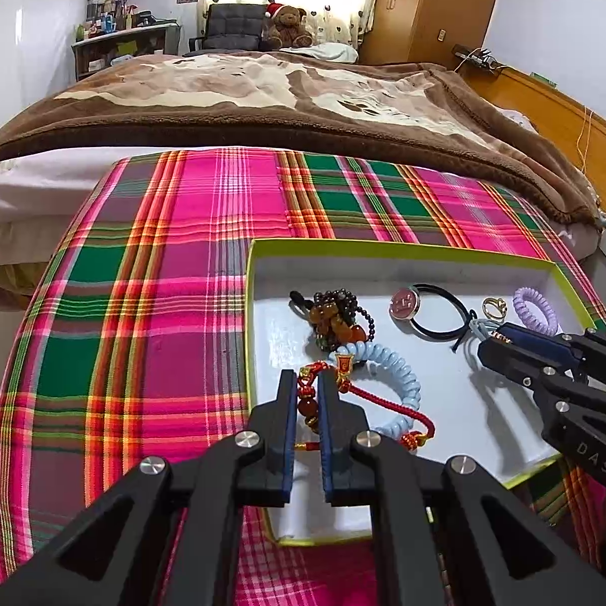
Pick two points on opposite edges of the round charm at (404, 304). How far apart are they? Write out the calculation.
Physical size ≈ 2.1 cm
Opposite edges: (401, 320), (409, 287)
Apparent size = sqrt((409 - 401)^2 + (320 - 287)^2) = 34 px
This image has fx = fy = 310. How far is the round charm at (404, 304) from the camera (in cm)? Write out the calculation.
Distance from the camera = focal length * physical size / apparent size = 310 * 2.1 / 34 = 19.1 cm
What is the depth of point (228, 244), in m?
0.213
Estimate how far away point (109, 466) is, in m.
0.106
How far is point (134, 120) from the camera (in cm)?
36.9
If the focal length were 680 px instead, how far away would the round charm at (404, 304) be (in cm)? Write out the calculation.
Distance from the camera = focal length * physical size / apparent size = 680 * 2.1 / 34 = 42.0 cm
